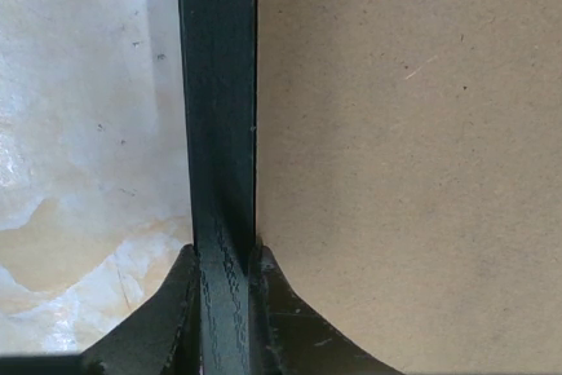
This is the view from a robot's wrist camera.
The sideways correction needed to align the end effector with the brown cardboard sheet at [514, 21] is 64 mm to the right.
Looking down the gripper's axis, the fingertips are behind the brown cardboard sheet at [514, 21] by 27 mm.
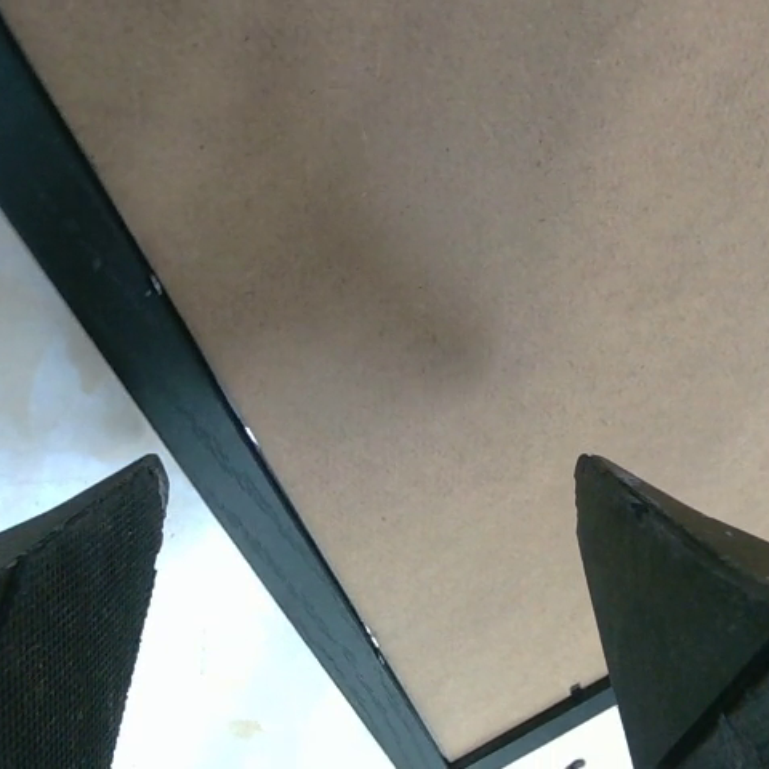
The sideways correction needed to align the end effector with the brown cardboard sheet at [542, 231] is 41 mm to the right.
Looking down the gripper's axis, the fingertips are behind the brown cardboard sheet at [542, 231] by 53 mm.
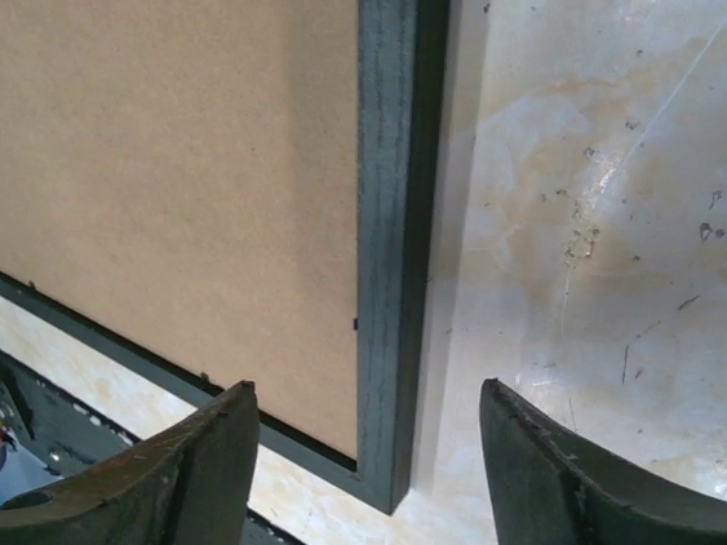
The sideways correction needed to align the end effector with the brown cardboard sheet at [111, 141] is 92 mm to the left.
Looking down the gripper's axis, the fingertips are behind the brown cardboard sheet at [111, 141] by 93 mm.
